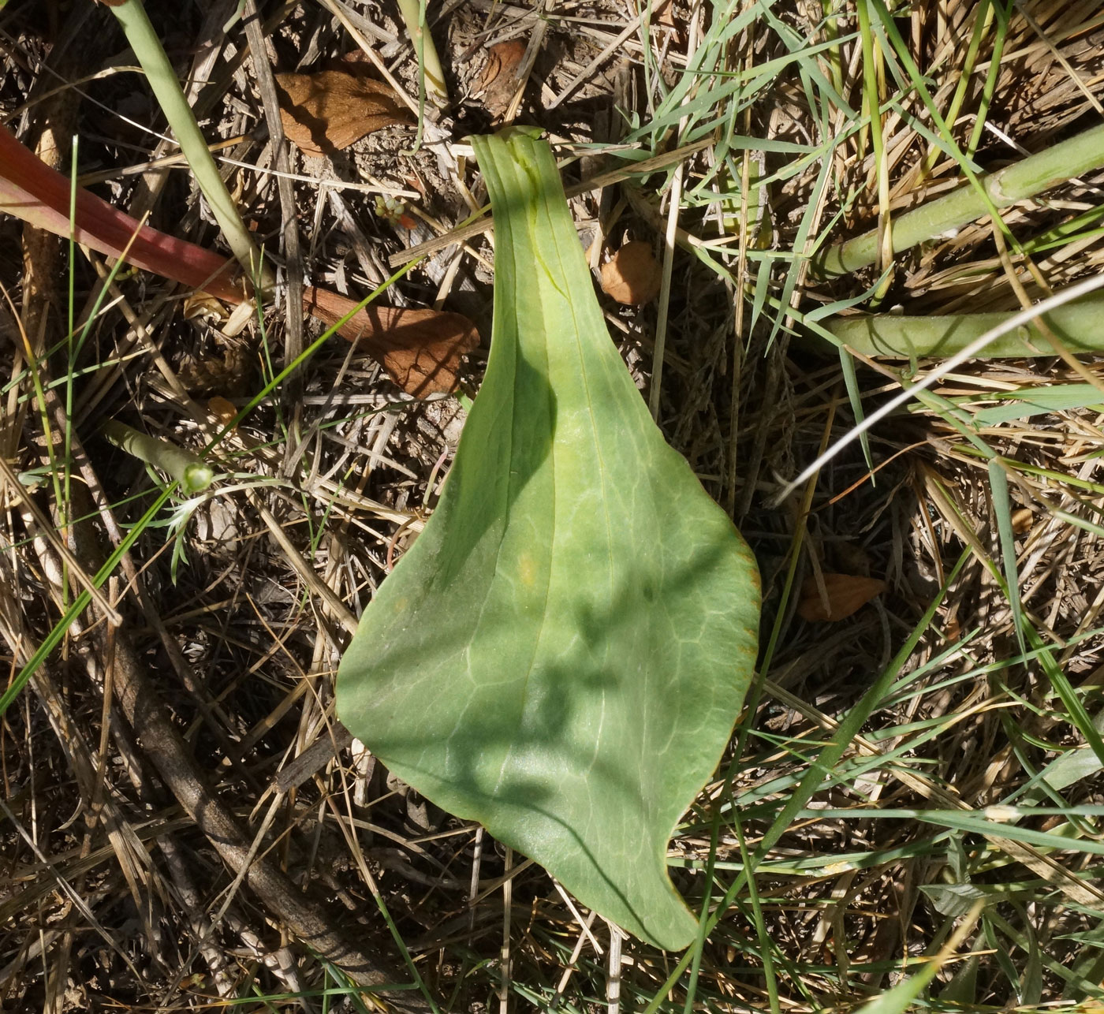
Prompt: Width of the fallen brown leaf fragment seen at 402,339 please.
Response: ~14 mm.

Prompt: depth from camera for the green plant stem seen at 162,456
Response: ~213 mm.

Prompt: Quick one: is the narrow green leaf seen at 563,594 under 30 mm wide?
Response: No.

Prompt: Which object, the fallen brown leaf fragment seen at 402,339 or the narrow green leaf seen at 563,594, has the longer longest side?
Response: The narrow green leaf.

